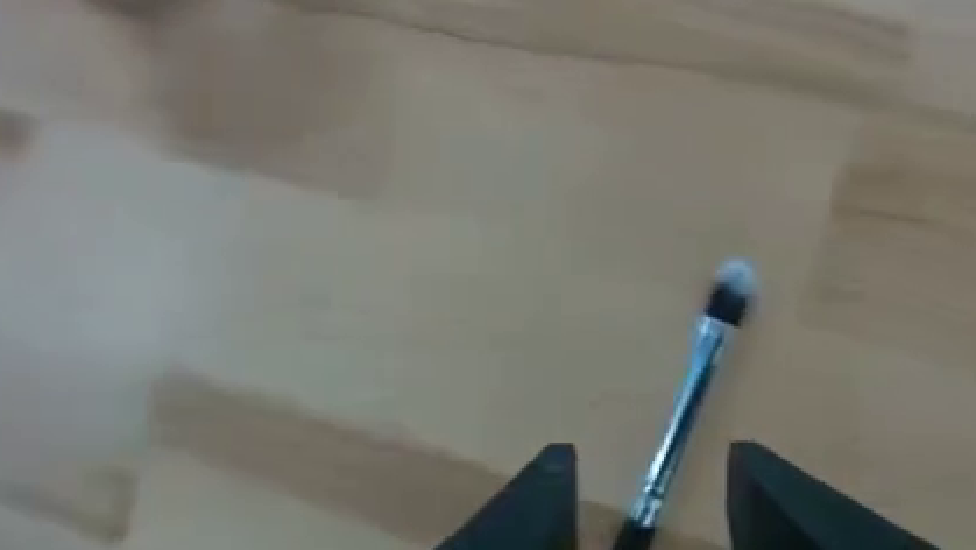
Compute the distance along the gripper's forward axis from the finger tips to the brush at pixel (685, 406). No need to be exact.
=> 0.03 metres
